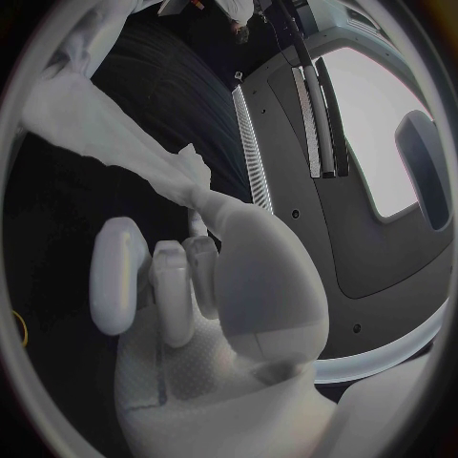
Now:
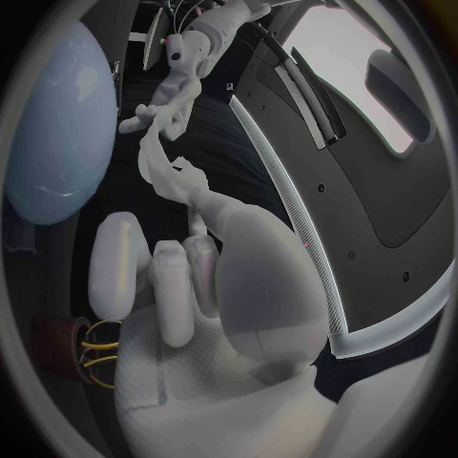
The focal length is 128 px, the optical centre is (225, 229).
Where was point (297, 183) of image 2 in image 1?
[273, 199]
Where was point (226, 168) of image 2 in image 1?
[206, 153]
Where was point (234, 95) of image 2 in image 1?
[239, 86]
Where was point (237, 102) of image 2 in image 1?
[240, 94]
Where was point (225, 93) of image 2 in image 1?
[232, 80]
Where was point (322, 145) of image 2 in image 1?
[317, 174]
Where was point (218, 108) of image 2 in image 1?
[220, 91]
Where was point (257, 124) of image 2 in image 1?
[252, 124]
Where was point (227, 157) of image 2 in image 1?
[211, 143]
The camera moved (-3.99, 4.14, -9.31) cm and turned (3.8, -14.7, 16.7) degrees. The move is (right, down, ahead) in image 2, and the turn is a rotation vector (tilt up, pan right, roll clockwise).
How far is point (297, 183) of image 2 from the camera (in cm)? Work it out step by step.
Same point in image 1: (273, 199)
Lens distortion: too large to triangulate
Estimated depth ≈ 134.8 cm
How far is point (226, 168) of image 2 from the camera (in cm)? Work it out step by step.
Same point in image 1: (206, 153)
Lens distortion: too large to triangulate
Estimated depth ≈ 121.6 cm
